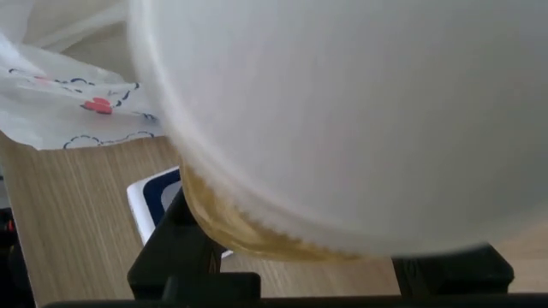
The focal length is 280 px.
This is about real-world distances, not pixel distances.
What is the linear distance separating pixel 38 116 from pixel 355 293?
14.27 inches

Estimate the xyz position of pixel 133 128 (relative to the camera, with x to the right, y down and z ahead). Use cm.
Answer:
(-13.6, -2.4, 27.3)

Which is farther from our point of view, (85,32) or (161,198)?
(85,32)

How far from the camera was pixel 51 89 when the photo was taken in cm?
23.7

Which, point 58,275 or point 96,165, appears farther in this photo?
point 96,165

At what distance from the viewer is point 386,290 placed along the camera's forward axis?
334 millimetres

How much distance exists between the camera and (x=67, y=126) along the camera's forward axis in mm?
257

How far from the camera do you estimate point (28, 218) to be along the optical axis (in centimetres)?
25.0

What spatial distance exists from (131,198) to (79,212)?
0.07m

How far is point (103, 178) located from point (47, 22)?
188 mm

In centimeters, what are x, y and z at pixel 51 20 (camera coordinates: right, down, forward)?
(-24.6, -14.7, 31.1)

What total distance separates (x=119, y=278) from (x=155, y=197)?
86 mm

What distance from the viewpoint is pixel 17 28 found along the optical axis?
0.29 meters

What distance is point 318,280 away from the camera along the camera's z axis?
0.31 m

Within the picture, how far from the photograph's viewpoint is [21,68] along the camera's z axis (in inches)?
9.07

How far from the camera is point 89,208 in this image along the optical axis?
0.881ft
